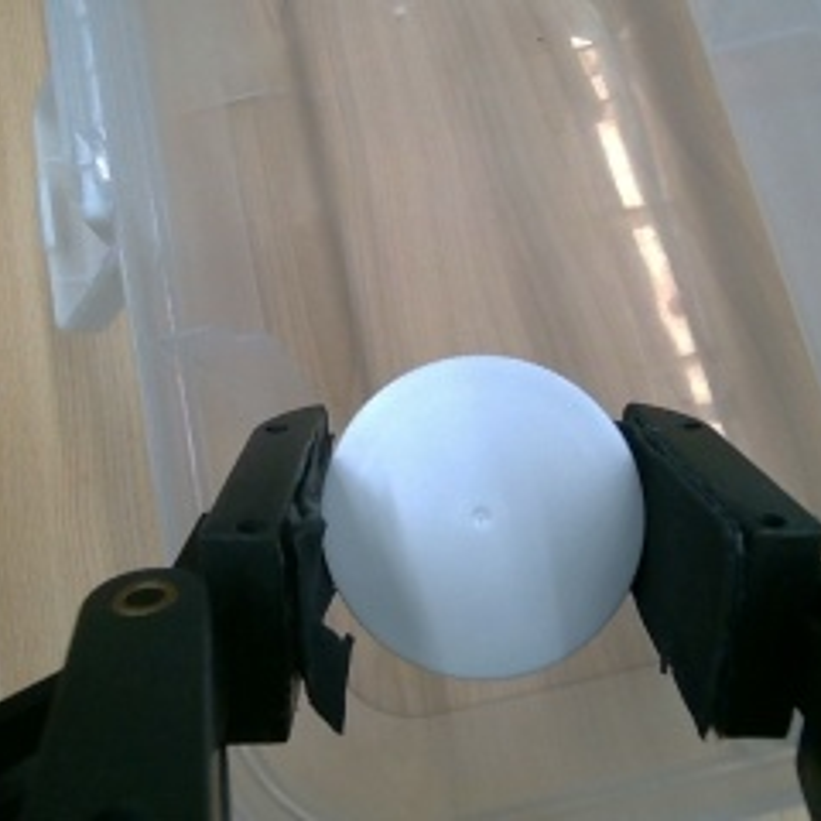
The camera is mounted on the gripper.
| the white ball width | 3 centimetres. |
